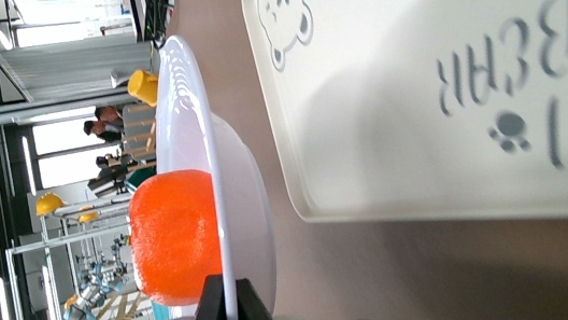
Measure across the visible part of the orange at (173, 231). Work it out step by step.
Physical size: about 6.5 cm
Opposite edges: (167, 173), (181, 304)
Size in pixels = sqrt((181 - 167)^2 + (304 - 173)^2) = 132 px
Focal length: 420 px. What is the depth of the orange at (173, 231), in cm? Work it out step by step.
Depth = focal length * physical size / size in pixels = 420 * 6.5 / 132 = 20.7 cm
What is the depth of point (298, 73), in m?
0.390
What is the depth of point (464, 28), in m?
0.206
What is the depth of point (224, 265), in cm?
14.0
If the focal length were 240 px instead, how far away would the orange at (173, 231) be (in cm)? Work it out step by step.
Depth = focal length * physical size / size in pixels = 240 * 6.5 / 132 = 11.8 cm
